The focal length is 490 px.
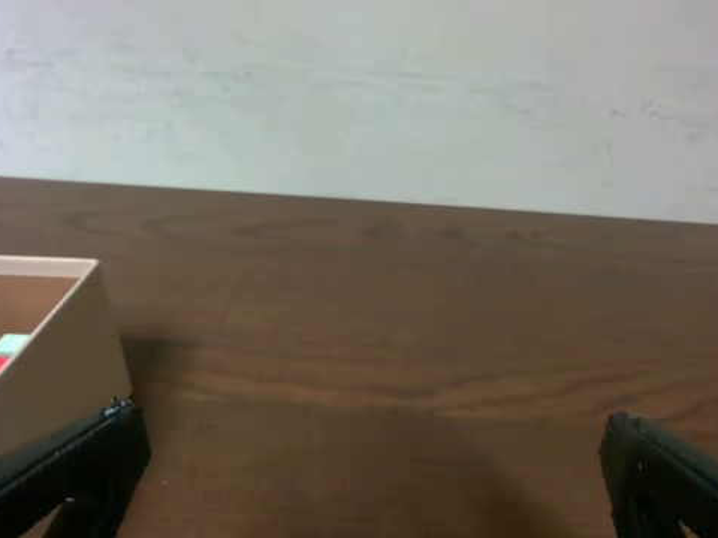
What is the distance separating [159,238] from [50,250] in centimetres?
9.9

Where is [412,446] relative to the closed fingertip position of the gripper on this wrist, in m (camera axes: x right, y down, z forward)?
(0.031, 0.074, 0.203)

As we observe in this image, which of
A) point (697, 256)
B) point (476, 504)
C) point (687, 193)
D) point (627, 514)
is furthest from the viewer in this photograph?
point (687, 193)

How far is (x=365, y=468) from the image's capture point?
0.929 ft

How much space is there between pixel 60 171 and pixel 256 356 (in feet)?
1.407

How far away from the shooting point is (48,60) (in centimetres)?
54.0

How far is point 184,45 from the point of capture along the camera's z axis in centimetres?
52.4

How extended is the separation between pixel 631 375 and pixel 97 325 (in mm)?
364

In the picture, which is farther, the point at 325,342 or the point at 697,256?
the point at 697,256

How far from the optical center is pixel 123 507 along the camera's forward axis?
9.2 centimetres

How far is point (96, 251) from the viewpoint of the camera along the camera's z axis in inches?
18.62

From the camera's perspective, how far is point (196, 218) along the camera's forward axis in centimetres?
54.1

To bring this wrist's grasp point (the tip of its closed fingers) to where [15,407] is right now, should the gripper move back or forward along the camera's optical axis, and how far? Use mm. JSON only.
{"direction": "forward", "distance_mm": 111}

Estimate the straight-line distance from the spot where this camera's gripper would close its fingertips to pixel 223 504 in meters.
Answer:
0.203

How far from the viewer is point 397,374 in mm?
351

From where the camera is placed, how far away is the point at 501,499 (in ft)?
0.881

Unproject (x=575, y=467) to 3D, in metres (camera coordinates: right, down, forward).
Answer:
(0.131, 0.119, 0.289)

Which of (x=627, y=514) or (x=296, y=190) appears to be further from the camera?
(x=296, y=190)

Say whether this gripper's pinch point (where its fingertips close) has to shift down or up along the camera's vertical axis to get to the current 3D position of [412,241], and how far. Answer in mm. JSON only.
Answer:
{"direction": "up", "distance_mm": 64}

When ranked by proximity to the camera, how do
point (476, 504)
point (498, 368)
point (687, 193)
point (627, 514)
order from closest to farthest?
point (627, 514)
point (476, 504)
point (498, 368)
point (687, 193)

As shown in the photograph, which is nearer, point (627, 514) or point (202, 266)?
point (627, 514)

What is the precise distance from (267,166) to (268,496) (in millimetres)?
413

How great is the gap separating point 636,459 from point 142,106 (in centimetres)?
60.5

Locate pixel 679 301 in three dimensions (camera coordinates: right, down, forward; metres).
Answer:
(0.304, 0.030, 0.450)

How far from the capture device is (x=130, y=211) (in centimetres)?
55.1

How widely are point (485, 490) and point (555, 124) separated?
1.393ft

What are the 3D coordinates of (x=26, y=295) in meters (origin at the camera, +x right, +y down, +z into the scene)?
(-0.186, 0.015, 0.273)
